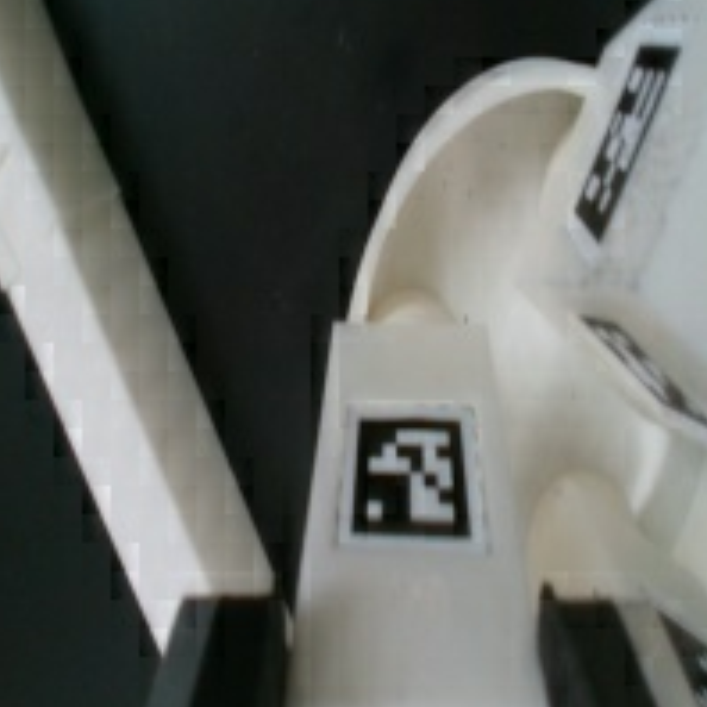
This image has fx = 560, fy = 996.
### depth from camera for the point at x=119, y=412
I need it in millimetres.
159

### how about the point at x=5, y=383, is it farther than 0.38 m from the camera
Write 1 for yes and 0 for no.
0

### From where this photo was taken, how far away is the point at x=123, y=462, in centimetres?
16.1

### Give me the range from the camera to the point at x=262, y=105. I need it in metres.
0.171

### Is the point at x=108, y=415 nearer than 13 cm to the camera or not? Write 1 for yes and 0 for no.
0

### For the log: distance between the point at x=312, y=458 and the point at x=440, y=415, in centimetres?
9.4

